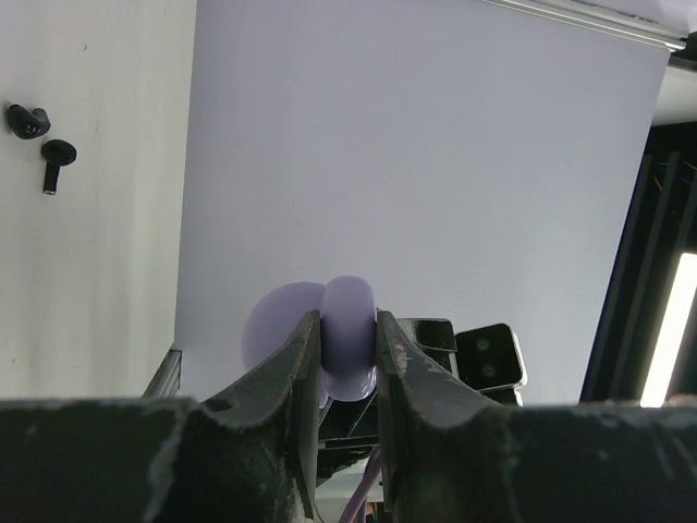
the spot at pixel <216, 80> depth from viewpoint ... 709 mm
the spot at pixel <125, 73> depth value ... 362 mm
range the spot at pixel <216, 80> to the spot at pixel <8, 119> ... 559 mm
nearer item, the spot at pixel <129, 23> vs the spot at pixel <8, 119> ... the spot at pixel <8, 119>
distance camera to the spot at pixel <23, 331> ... 241 mm
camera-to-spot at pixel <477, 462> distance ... 37 mm
